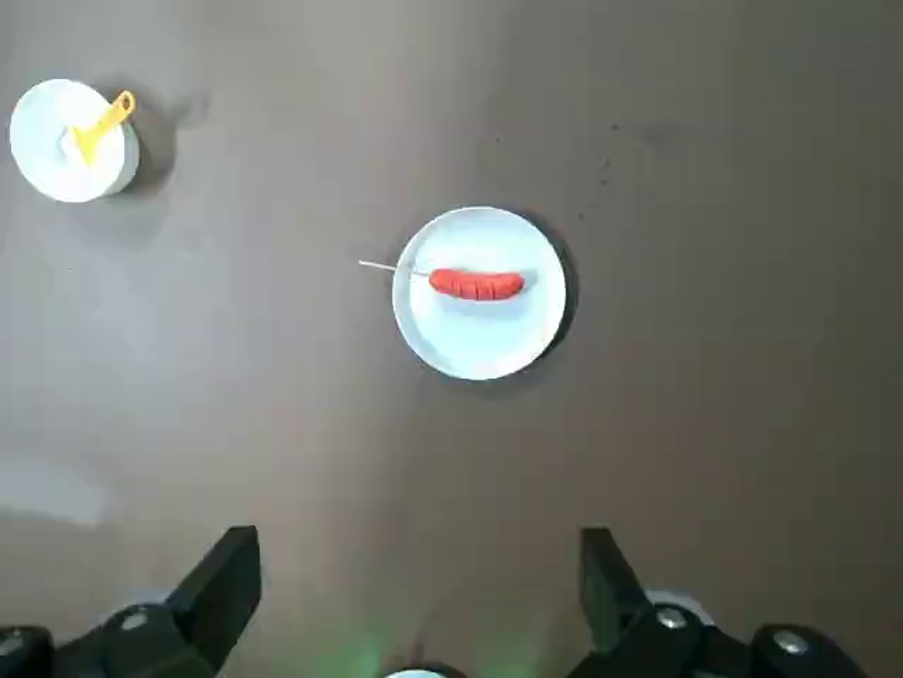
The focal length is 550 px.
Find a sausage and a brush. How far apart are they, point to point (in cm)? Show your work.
Sausage: at (477, 286), depth: about 56.9 cm
Brush: at (103, 123), depth: about 54.2 cm
Gap across the image: about 40.8 cm
Depth gap = 56.9 - 54.2 = 2.7 cm
Straight-line distance = sqrt(gap across the image^2 + depth gap^2) = sqrt(40.8^2 + 2.7^2) = 40.9 cm
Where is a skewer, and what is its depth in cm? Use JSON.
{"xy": [380, 266], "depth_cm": 59.9}
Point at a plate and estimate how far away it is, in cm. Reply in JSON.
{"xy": [480, 348], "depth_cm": 60.6}
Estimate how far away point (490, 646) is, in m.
0.669
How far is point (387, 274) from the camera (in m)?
0.601
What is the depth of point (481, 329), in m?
0.602
